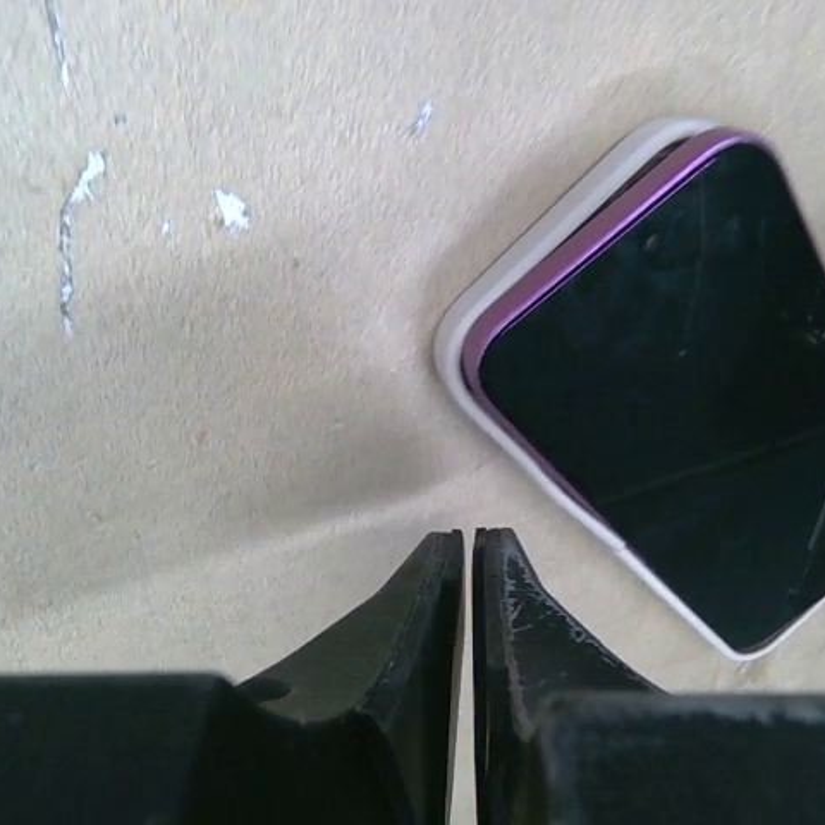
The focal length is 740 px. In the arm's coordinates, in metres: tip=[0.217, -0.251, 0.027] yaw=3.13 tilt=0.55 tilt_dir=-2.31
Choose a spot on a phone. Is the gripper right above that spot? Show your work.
Phone: pixel (648, 353)
Where the gripper would land: (440, 493)
Offset right in the image ~ 0.039 m
Offset up in the image ~ 0.035 m
Image right, in the arm's axes = (cos(yaw), sin(yaw)) = (cos(3.13), sin(3.13)) = (-1.000, 0.012)
Image up, in the arm's axes = (-sin(yaw), cos(yaw)) = (-0.012, -1.000)
Move = offset right * image right + offset up * image up = 0.039 * (-1.000, 0.012) + 0.035 * (-0.012, -1.000) = (-0.039, -0.035) m
New position = tip + move = (0.217, -0.251) + (-0.039, -0.035) = (0.178, -0.286) m
Length of the move = sqrt((-0.039)**2 + (-0.035)**2) = 0.052 m
Lined up (within 0.02 m)? 0.052 >= 0.02, so no
